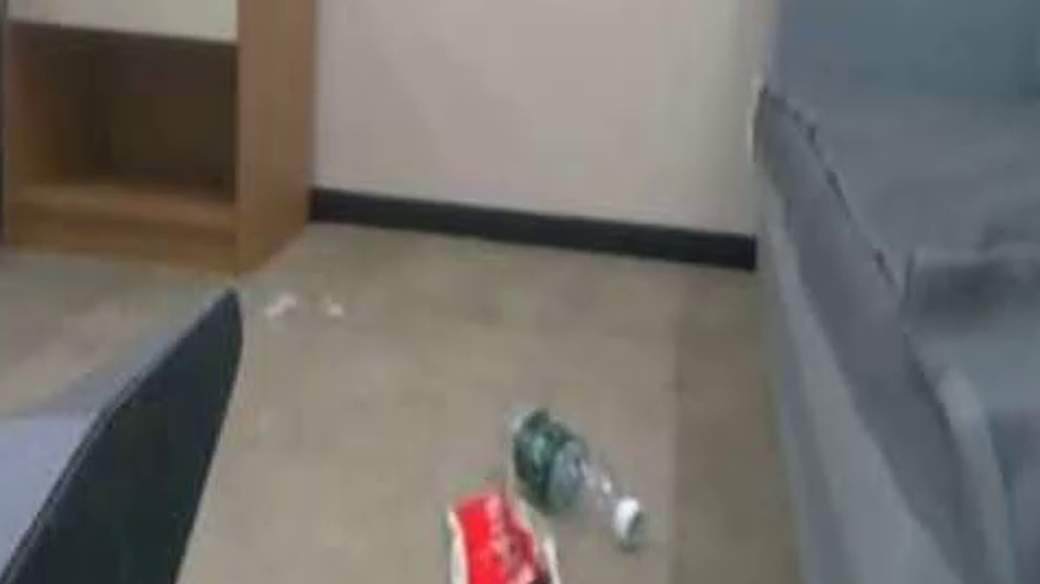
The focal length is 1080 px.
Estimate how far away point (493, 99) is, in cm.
193.8
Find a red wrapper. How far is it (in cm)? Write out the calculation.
Pixel: (502, 558)
Edge pixels: (450, 567), (545, 536)
Size in pixels = sqrt((545 - 450)^2 + (567 - 536)^2) = 100 px
True size: about 9.2 cm
Depth = focal length * true size / size in pixels = 1080 * 9.2 / 100 = 99.4 cm
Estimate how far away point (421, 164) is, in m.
1.963
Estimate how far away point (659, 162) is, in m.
1.927
